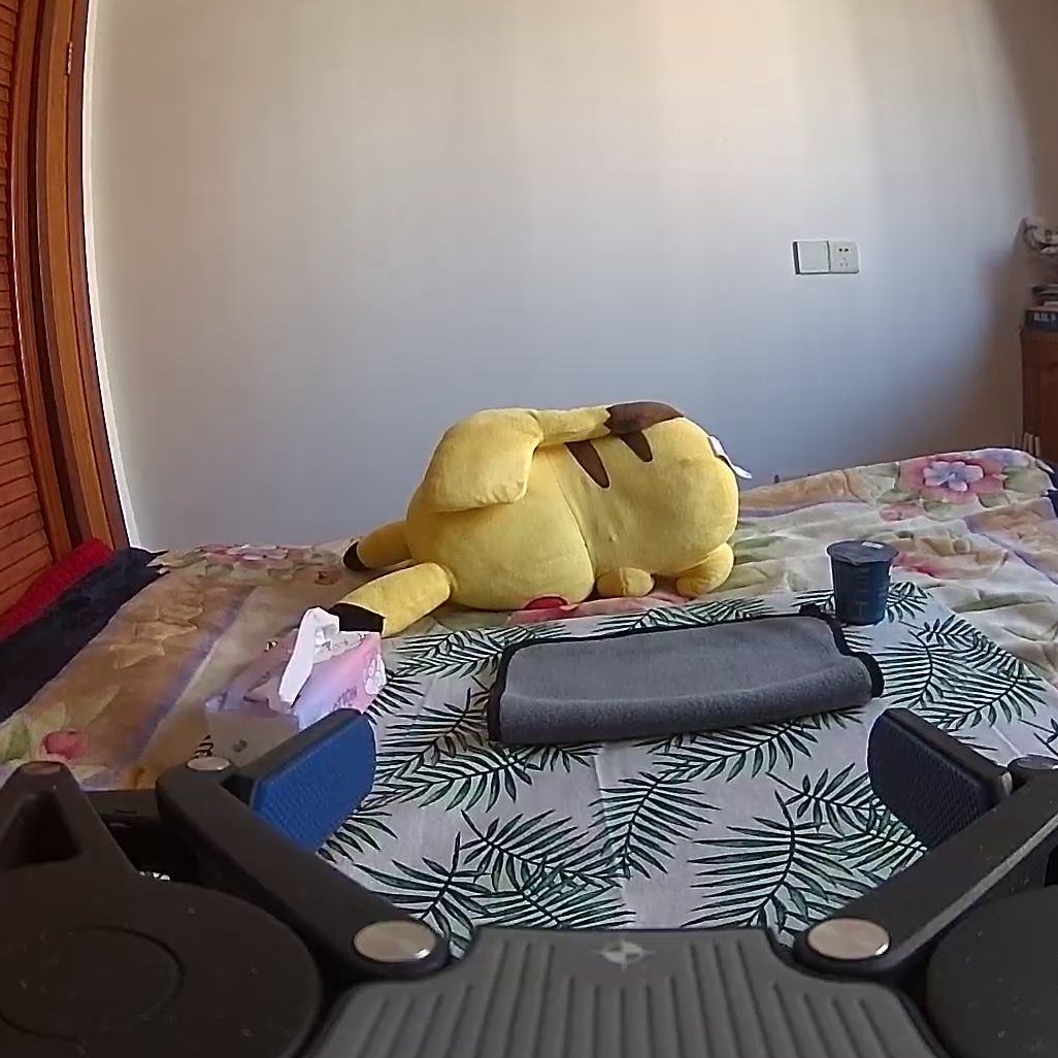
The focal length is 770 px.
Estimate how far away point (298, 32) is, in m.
1.472
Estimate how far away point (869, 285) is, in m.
1.787
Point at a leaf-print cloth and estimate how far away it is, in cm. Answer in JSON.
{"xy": [621, 815], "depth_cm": 43.9}
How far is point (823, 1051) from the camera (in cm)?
4.7
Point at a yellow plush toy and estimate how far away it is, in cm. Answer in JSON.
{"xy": [569, 510], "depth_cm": 83.2}
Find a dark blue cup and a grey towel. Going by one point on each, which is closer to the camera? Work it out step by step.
Dark blue cup: at (860, 583), depth: about 67.1 cm
Grey towel: at (683, 678), depth: about 58.7 cm
Depths: 58.7 < 67.1
Closer: grey towel
